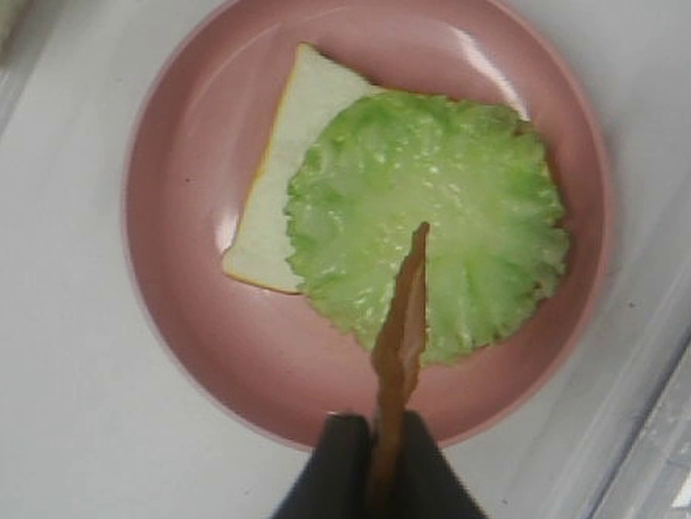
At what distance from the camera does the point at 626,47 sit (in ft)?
1.099

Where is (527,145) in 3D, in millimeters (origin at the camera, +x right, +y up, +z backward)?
(74, 46, -315)

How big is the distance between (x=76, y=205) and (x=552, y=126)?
0.222 meters

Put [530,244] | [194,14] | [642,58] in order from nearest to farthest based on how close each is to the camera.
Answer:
[530,244] → [642,58] → [194,14]

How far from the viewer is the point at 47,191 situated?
37.8 cm

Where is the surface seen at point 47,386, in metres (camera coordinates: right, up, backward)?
(-0.142, -0.060, -0.376)

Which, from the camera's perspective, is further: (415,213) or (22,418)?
(22,418)

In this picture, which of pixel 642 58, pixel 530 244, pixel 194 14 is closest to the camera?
pixel 530 244

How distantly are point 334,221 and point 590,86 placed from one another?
0.127 meters

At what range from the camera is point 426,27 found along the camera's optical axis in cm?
34.2

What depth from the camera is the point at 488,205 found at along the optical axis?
0.316m

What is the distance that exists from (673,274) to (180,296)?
0.706 feet

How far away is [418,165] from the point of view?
320 mm

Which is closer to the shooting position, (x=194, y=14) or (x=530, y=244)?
(x=530, y=244)

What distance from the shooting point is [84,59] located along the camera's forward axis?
14.82 inches

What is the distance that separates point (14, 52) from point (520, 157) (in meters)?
0.246

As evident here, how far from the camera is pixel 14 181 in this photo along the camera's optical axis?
0.381 metres

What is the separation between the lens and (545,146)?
328mm

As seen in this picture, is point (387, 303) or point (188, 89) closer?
point (387, 303)

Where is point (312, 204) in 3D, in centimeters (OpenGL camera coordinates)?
(-1.3, 2.3, -32.2)

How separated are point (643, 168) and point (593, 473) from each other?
5.25 inches

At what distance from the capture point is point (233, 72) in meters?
0.352
